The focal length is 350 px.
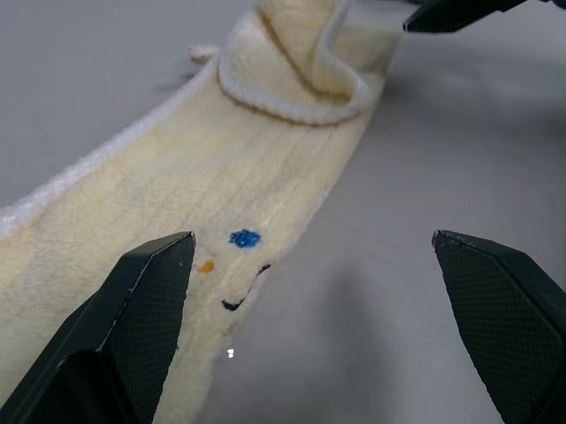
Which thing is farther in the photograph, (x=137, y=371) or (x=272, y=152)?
(x=272, y=152)

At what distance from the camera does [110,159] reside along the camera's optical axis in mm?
160

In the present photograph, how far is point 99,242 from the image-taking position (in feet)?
0.420

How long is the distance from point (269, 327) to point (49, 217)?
3.70 inches

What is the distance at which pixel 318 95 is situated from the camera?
220mm

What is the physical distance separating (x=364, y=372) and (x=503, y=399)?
5.2 centimetres

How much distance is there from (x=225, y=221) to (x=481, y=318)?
0.316ft

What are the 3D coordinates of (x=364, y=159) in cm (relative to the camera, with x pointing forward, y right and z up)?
(19.6, 4.6, 3.0)

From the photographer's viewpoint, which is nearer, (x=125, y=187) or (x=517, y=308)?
(x=517, y=308)

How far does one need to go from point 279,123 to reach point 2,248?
13.7 centimetres

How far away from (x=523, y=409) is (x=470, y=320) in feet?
0.074

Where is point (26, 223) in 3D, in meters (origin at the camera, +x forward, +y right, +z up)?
(0.130, -0.097, -0.004)

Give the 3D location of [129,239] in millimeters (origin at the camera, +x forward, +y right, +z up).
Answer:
(130, -57, -10)

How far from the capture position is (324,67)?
0.215 m

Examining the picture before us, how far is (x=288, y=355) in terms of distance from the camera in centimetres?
11.7

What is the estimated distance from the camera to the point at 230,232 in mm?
139

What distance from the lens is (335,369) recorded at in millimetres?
116

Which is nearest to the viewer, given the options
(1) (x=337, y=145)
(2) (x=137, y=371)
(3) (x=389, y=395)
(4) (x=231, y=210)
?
(2) (x=137, y=371)

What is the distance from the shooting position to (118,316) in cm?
6.0

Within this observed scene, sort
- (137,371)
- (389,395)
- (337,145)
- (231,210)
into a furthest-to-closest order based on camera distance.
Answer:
(337,145) → (231,210) → (389,395) → (137,371)

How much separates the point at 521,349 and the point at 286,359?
0.235ft

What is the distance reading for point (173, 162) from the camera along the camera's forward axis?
0.541 ft

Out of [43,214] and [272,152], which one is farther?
[272,152]
